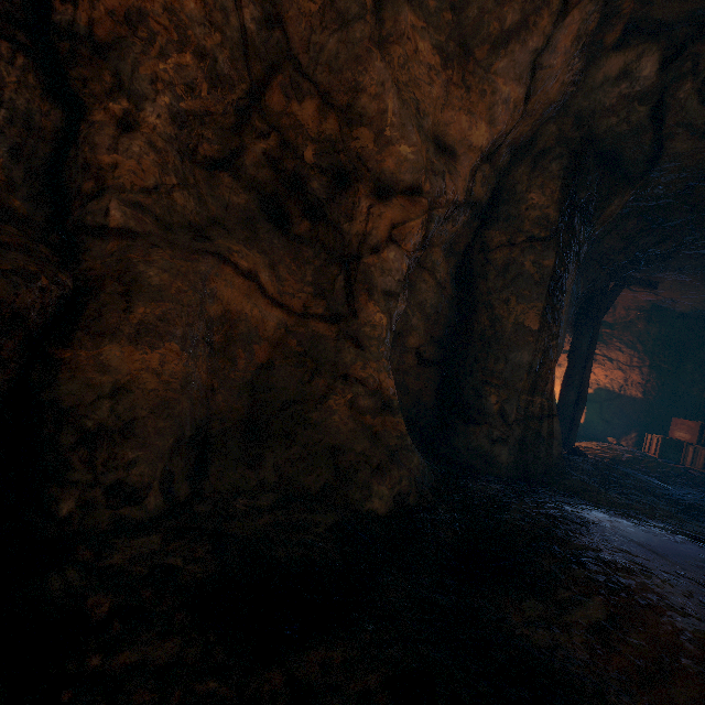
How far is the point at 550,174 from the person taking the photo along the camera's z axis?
176 inches

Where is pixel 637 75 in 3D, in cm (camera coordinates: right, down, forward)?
(322, -313, 398)

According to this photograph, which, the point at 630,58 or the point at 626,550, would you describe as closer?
the point at 626,550

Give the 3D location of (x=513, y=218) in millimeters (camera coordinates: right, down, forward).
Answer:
(2098, -1740, 4582)

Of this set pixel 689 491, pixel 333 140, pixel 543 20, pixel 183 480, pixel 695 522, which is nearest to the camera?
pixel 183 480

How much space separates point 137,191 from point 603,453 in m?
10.5

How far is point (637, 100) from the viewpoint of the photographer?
13.4 feet

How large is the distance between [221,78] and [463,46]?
2.23 metres

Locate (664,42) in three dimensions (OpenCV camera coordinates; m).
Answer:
(3.38, -3.36, 3.82)

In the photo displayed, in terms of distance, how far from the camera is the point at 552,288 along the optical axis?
454 centimetres

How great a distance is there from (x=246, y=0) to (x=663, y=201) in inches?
256

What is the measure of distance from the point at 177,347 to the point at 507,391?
3874 mm

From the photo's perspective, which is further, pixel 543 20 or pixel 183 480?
pixel 543 20

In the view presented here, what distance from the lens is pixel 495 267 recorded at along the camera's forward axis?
4.64m

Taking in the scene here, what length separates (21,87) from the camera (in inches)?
93.1

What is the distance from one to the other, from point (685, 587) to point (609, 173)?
5158 mm

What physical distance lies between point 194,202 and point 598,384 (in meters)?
13.5

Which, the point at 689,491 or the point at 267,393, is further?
the point at 689,491

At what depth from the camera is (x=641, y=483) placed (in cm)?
586

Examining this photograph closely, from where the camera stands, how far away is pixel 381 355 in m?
3.14

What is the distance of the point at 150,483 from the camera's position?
181 cm

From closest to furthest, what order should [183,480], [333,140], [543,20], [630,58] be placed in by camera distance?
[183,480] → [333,140] → [543,20] → [630,58]

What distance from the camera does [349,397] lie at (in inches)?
110
